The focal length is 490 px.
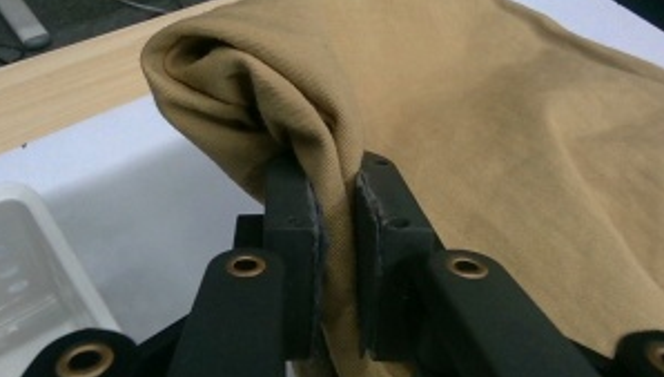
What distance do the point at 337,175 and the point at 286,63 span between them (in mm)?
23

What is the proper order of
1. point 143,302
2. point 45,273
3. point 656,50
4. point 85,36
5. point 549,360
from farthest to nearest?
1. point 85,36
2. point 656,50
3. point 143,302
4. point 45,273
5. point 549,360

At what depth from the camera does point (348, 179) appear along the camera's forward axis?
9.3 centimetres

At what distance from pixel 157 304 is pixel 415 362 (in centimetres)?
20.8

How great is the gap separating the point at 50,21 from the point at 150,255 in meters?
1.291

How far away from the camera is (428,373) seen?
7.4cm

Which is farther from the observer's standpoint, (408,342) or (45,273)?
(45,273)

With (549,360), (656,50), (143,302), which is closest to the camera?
(549,360)

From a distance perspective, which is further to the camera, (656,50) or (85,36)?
(85,36)

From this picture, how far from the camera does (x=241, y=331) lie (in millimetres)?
58

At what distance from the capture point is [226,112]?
97 mm

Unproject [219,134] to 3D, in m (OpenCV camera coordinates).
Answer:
(-0.024, -0.011, 0.100)

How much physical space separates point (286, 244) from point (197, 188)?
0.769 ft

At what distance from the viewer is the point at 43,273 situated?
0.218 m

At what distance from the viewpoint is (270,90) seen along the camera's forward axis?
0.087 meters

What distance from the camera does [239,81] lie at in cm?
9.4

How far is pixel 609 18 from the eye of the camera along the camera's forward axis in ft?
1.741

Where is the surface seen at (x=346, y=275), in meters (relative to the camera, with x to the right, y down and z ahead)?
(0.002, 0.015, 0.089)

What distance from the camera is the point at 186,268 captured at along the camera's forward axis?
10.59 inches

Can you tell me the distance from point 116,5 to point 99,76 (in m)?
1.176

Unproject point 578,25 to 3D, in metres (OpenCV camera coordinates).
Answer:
(0.251, -0.168, 0.511)

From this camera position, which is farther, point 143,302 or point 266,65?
point 143,302

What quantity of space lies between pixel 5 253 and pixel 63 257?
0.160 ft
